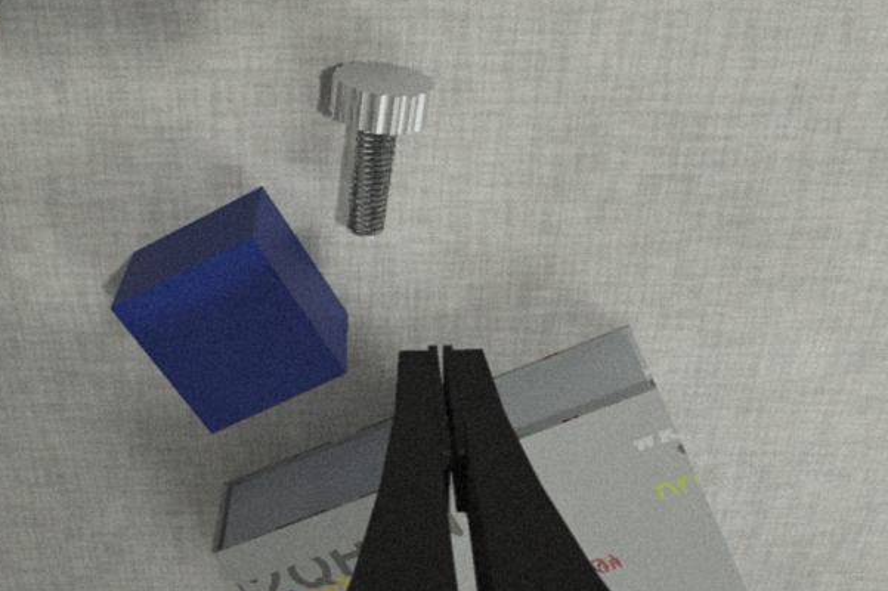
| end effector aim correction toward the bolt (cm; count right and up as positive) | [-0.7, +0.8] |
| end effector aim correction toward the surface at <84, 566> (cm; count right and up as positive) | [-10.2, -16.0] |
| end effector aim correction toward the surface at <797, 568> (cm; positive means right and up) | [+13.3, -16.0] |
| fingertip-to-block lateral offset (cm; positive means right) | -4.2 |
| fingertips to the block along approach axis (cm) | 8.1 |
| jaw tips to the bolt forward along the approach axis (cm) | 8.5 |
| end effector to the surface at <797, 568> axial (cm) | 11.0 |
